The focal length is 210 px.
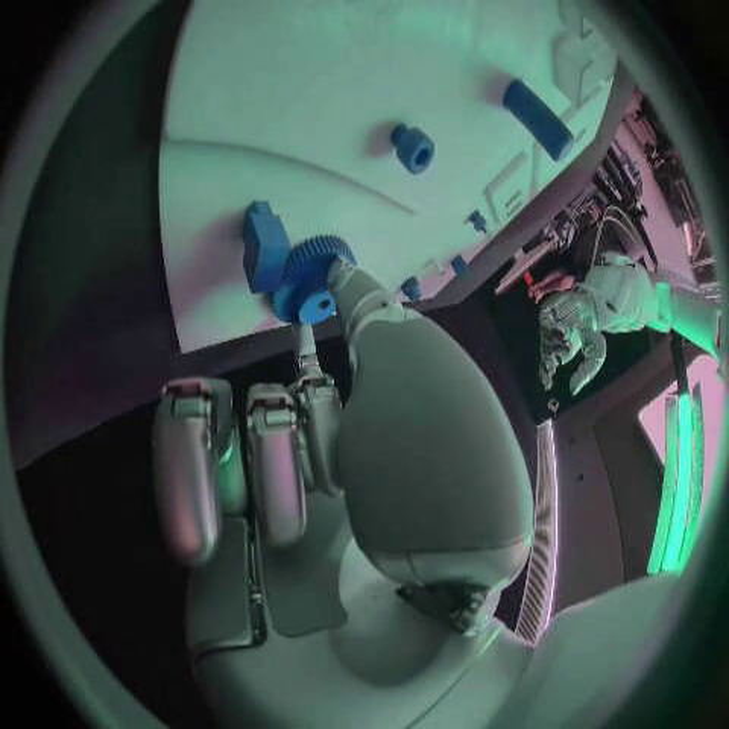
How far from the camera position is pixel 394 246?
152 mm

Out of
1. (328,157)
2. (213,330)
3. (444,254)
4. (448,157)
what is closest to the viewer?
(328,157)

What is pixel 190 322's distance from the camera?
9.5 cm

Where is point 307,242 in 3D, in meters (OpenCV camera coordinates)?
(-0.027, -0.052, 0.099)

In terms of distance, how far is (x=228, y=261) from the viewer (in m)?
0.083

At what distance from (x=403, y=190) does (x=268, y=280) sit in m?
0.083

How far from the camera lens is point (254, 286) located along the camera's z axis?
0.073m

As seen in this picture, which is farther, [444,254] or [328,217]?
[444,254]

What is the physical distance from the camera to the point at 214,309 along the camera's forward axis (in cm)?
10.1

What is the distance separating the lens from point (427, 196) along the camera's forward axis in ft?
0.378

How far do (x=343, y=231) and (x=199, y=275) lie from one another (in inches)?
3.11

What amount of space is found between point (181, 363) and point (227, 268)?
0.274 feet

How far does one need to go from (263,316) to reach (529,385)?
266.8 cm

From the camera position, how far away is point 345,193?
84 mm

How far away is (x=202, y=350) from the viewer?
12.4 centimetres

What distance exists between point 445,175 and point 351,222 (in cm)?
6.9

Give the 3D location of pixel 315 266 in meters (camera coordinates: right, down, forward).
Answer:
(-0.025, -0.044, 0.108)

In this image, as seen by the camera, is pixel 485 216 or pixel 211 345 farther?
pixel 485 216

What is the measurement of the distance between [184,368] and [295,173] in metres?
0.140

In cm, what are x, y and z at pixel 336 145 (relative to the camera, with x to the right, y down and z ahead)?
(-0.8, -6.3, 5.7)

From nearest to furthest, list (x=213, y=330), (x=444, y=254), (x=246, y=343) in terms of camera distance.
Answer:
(x=213, y=330) < (x=246, y=343) < (x=444, y=254)

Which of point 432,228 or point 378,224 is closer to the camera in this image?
point 378,224

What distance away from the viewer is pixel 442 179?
4.15 inches
